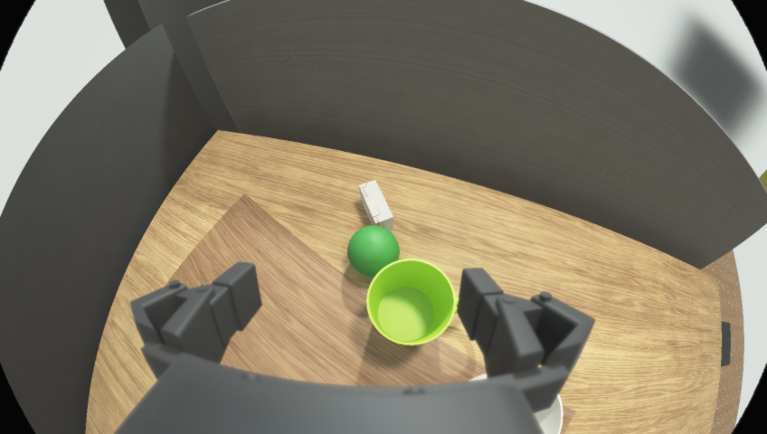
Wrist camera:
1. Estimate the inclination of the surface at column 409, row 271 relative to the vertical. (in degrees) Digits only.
3
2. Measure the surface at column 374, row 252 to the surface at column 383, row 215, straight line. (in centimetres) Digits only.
6.8
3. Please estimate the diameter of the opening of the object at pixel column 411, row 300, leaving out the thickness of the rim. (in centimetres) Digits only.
8.2
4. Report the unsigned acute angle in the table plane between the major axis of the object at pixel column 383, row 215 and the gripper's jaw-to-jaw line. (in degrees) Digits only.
68
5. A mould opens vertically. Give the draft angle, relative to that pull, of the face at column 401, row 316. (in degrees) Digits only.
90
